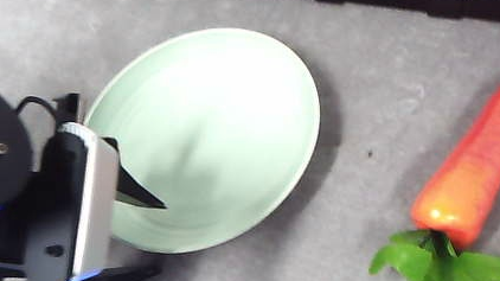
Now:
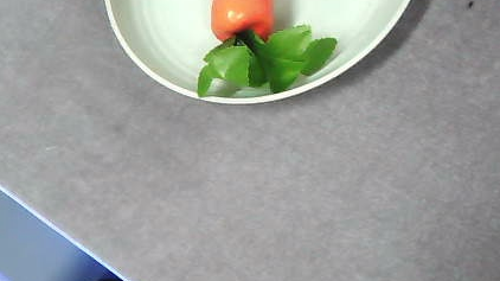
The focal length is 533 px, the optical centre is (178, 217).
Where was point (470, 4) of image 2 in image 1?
[370, 153]
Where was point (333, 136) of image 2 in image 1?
[266, 274]
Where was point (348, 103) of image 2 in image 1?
[276, 244]
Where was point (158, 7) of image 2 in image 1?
hidden
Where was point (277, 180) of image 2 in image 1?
out of view
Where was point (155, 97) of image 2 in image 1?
[119, 251]
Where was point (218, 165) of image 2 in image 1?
out of view
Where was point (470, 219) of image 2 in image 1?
out of view
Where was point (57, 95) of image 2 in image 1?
hidden
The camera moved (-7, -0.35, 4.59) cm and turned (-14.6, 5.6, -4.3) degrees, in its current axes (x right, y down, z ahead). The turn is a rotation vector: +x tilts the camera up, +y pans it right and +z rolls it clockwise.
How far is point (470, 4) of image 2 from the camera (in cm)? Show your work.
In image 1: (370, 153)
Lens distortion: small
Without the rotation = (370, 153) rotated by (14.6, -5.6, 4.3) degrees = (332, 26)
Parallax in x = 332 - 470 = -138 px
Pixels from centre = 332 - 178 = 154 px
Depth = (focal length * move right - pixels from centre * move ahead) / parallax = (533 * (-7) - 154 * 4.59) / (-138) = (-3731 - 706.86) / (-138) = -4437.86 / (-138) = 32.2 cm
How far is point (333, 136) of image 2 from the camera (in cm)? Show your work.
In image 1: (266, 274)
Lens distortion: small
Without the rotation = (266, 274) rotated by (14.6, -5.6, 4.3) degrees = (214, 142)
Parallax in x = 214 - 333 = -119 px
Pixels from centre = 214 - 178 = 36 px
Depth = (focal length * move right - pixels from centre * move ahead) / parallax = (533 * (-7) - 36 * 4.59) / (-119) = (-3731 - 165.24) / (-119) = -3896.24 / (-119) = 32.7 cm
